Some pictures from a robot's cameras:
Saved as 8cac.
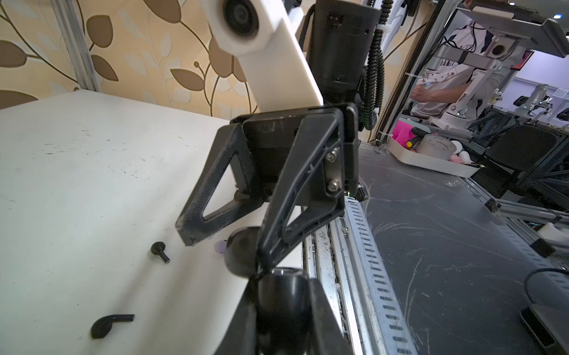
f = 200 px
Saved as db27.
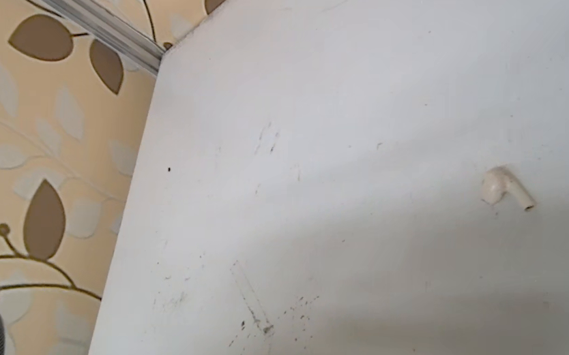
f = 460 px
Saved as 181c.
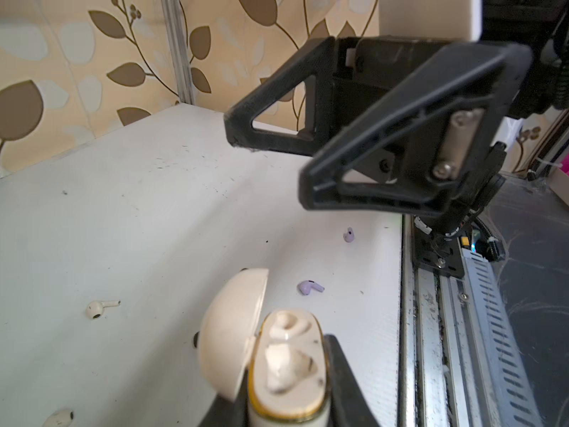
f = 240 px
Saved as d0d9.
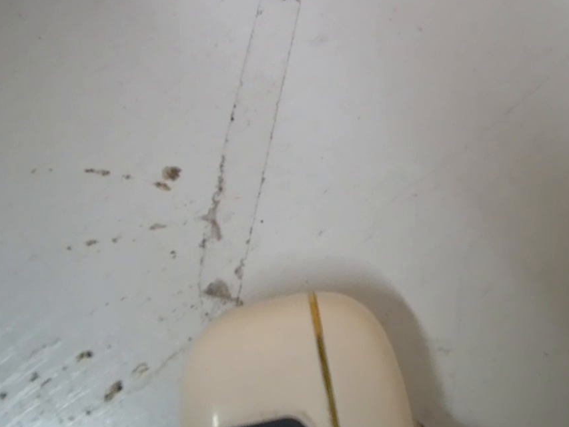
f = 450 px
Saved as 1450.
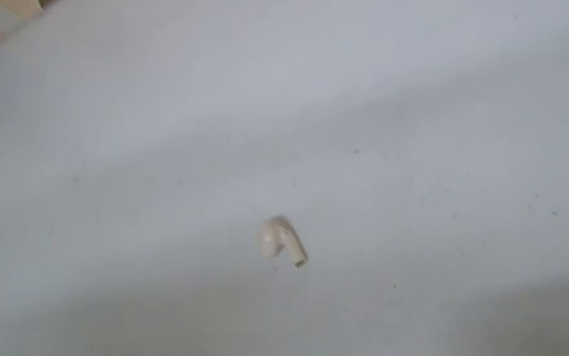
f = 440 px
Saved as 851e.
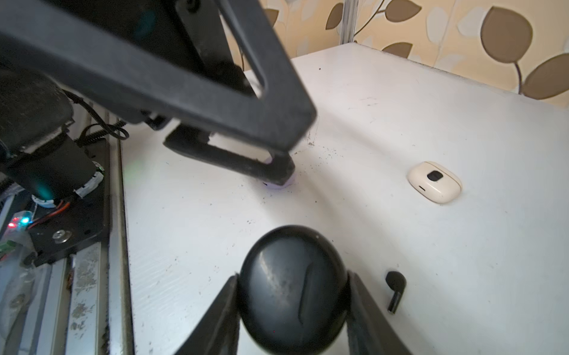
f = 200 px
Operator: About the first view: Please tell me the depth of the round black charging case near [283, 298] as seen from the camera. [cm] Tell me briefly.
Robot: Around 6.8 cm.
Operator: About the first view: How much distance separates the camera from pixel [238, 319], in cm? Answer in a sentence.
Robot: I'd say 6.4 cm.
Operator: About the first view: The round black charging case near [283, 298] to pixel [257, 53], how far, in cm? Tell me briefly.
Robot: ~12.5 cm
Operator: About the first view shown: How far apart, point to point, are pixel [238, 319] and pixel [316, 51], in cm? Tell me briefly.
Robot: Roughly 18.9 cm.
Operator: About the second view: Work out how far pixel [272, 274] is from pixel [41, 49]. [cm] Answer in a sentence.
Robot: I'd say 55.6 cm.
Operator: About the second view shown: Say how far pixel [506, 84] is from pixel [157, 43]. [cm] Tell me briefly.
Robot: About 65.4 cm apart.
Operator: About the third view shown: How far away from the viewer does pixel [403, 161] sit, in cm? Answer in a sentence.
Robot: The camera is 11.1 cm from pixel [403, 161].
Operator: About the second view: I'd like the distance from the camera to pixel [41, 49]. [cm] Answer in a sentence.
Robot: The depth is 70.9 cm.
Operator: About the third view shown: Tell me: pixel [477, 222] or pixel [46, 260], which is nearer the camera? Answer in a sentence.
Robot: Pixel [46, 260] is nearer.
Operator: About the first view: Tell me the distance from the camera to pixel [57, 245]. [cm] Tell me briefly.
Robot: Somewhere near 25.0 cm.
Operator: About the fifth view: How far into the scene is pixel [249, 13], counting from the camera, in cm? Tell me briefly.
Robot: Somewhere near 34.9 cm.
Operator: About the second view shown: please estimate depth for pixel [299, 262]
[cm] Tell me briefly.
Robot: Maybe 36.6 cm.
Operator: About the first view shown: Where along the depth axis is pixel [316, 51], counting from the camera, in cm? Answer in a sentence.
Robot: I'd say 17.5 cm.
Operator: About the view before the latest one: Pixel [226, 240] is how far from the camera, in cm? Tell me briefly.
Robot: 25.5 cm from the camera.
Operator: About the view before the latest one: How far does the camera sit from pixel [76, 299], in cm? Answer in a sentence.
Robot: It's about 31.8 cm away.
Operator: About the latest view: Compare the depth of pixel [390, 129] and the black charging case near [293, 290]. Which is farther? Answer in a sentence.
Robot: I think pixel [390, 129].
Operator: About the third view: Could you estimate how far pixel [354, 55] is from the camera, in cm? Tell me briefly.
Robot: 13.8 cm.
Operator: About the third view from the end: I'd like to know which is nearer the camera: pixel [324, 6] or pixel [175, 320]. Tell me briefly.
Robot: Should be pixel [175, 320].
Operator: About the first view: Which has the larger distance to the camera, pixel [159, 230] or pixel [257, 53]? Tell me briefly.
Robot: Farther: pixel [159, 230]
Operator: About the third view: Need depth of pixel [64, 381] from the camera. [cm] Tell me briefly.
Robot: Around 23.1 cm.
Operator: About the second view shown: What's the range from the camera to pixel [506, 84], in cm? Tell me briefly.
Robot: Looks like 30.3 cm.
